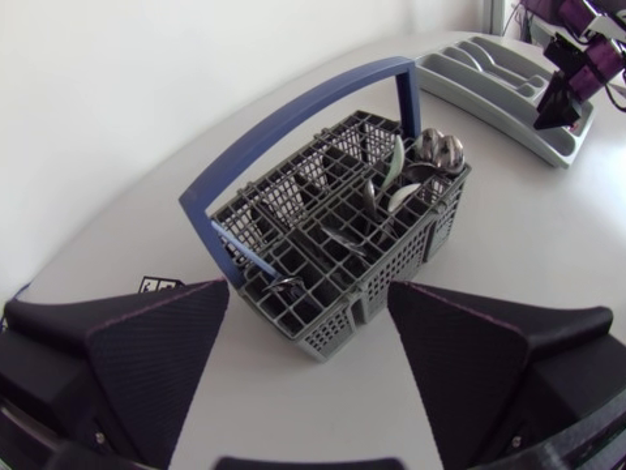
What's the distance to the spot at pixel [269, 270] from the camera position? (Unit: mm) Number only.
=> 217
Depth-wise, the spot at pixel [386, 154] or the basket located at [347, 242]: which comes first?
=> basket located at [347, 242]
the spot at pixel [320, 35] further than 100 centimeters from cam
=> No.
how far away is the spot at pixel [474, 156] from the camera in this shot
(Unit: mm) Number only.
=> 395
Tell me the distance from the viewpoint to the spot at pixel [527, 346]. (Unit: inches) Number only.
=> 1.6
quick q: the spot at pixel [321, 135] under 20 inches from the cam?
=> Yes.
